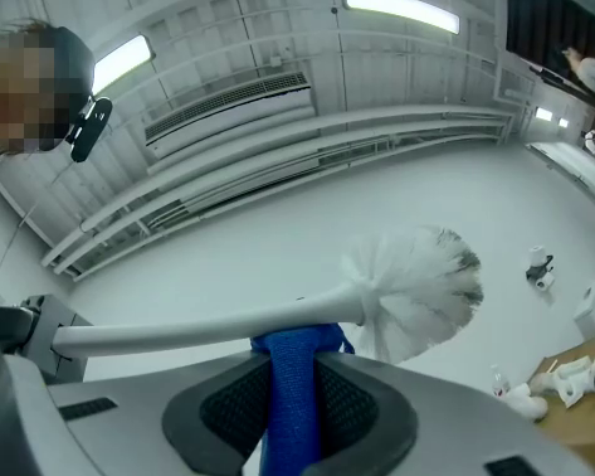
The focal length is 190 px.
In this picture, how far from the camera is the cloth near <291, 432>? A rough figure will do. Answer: About 0.06 m.
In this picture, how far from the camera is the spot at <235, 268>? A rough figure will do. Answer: About 1.17 m.
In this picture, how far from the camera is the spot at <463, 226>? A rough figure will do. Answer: About 1.05 m.
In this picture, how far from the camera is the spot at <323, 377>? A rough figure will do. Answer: About 0.08 m.
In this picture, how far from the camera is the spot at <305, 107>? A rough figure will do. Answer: About 1.34 m.
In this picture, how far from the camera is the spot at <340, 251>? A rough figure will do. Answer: About 1.11 m.
